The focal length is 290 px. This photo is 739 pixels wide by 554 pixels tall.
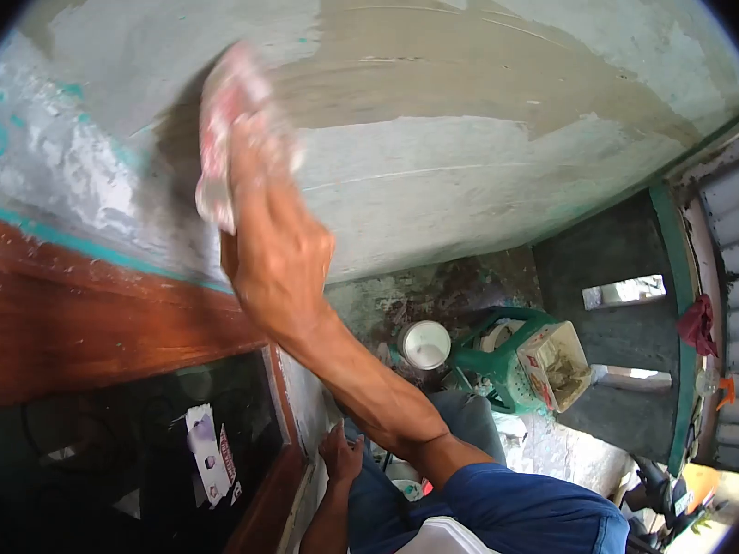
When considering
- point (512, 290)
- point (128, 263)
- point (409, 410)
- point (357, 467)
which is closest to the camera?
point (128, 263)

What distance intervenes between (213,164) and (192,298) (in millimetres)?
240

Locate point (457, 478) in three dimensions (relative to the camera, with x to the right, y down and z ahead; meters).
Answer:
(0.090, 0.204, 0.225)

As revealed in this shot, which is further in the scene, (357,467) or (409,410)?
(357,467)

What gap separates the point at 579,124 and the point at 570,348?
0.687 metres

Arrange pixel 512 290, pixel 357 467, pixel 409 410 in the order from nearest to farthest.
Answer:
pixel 409 410 < pixel 357 467 < pixel 512 290

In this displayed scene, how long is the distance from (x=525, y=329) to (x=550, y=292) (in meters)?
0.541

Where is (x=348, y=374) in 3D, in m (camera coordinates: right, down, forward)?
(-0.020, 0.090, 0.254)

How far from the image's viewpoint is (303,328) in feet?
0.739

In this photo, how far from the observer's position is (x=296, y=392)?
70.5cm

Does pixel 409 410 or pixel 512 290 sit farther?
pixel 512 290

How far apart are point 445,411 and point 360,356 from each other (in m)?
0.653

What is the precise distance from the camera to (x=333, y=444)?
2.047ft

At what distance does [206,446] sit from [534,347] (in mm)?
784

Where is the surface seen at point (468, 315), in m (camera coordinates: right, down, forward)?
(0.457, 0.175, 1.256)

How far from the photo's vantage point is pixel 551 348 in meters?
0.779

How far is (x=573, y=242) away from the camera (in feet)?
3.512

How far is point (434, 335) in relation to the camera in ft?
3.405

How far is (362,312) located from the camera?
1.245 metres

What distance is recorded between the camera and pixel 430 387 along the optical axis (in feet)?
3.899

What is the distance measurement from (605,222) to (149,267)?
1413 millimetres

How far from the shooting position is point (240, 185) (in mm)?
156
